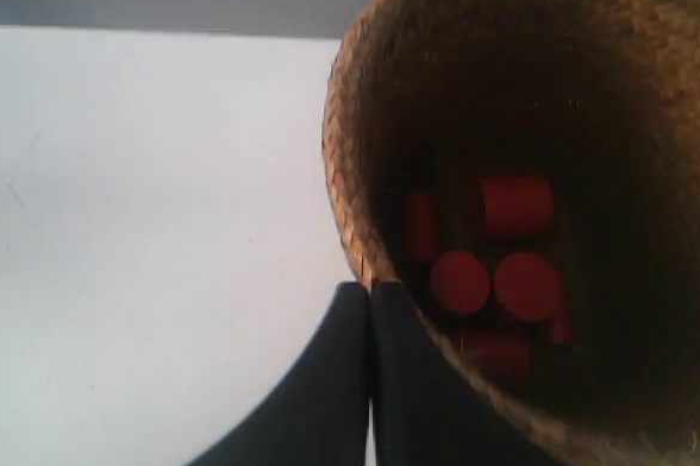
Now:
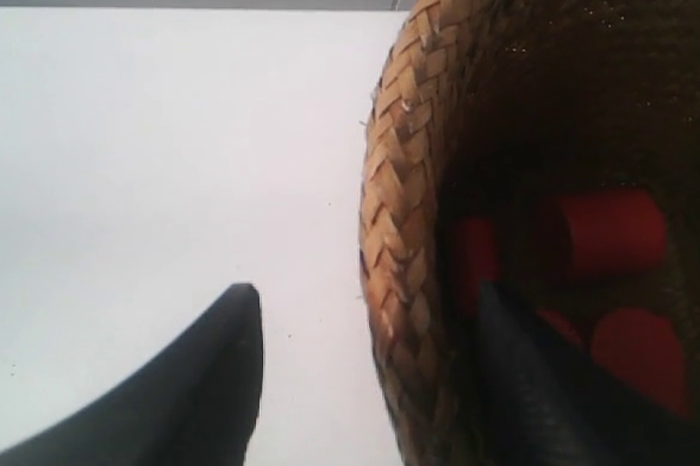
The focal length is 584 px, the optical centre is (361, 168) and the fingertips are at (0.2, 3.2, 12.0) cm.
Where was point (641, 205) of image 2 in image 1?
[537, 183]
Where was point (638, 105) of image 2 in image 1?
[528, 106]
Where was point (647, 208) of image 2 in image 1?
[541, 186]
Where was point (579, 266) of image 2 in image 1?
[490, 224]
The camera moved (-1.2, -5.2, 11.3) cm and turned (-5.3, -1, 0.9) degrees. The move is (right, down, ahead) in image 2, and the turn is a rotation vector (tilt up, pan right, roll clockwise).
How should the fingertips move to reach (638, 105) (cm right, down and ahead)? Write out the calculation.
Match in image 1: (528, 106)
Lens distortion: small
With the camera's turn undone = (528, 106) rotated by (5.3, 1, -0.9) degrees = (540, 47)
Disparity in x = 540 - 638 = -98 px
Pixels from centre = 540 - 361 = 179 px
Depth = (focal length · move right - pixels from centre · move ahead) / disparity = (584 · (-1.2) - 179 · 11.3) / (-98) = (-700.8 - 2022.7) / (-98) = -2723.5 / (-98) = 27.8 cm
Right of the camera = (x - centre x) · depth / focal length = (638 - 361) · 27.8 / 584 = 13.2 cm
Down from the camera = (y - centre y) · depth / focal length = (105 - 168) · 27.8 / 584 = -3.0 cm
Offset = (right, down, depth) - fingertips = (13.2, -3.0, 27.8) - (0.2, 3.2, 12.0) = (13.0, -6.2, 15.8) cm
Is that point where the fingertips would close? no
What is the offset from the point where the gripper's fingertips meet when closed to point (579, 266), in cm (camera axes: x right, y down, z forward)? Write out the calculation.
Match in image 1: (490, 224)
Lens distortion: small
With the camera's turn undone = (490, 224) rotated by (5.3, 1, -0.9) degrees = (501, 168)
Disparity in y = 168 - 266 = -98 px
Pixels from centre = 168 - 168 = 0 px
Depth = (focal length · move down - pixels from centre · move ahead) / disparity = (584 · (-5.2) - 0 · 11.3) / (-98) = (-3036.8 - 0) / (-98) = -3036.8 / (-98) = 31.0 cm
Right of the camera = (x - centre x) · depth / focal length = (579 - 361) · 31.0 / 584 = 11.6 cm
Down from the camera = (y - centre y) · depth / focal length = (266 - 168) · 31.0 / 584 = 5.2 cm
Offset = (right, down, depth) - fingertips = (11.6, 5.2, 31.0) - (0.2, 3.2, 12.0) = (11.4, 2.0, 19.0) cm
Is that point where the fingertips would close? no
